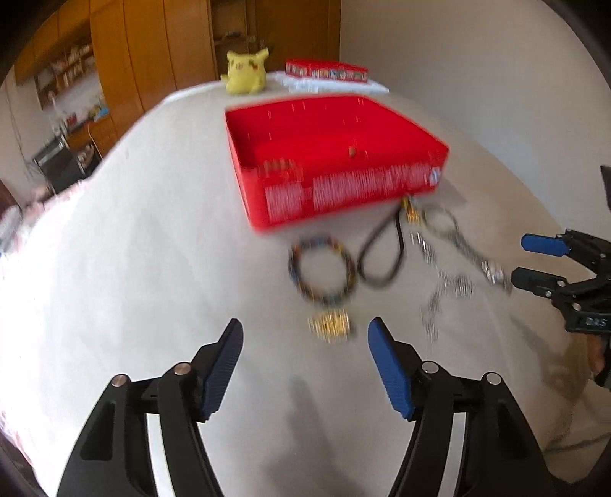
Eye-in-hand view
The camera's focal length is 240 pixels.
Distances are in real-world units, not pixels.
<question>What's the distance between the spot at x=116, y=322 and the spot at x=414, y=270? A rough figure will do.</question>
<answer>29cm</answer>
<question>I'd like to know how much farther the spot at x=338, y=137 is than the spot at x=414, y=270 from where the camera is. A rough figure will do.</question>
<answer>16cm</answer>
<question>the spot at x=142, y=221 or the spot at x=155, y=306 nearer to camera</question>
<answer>The spot at x=155, y=306</answer>
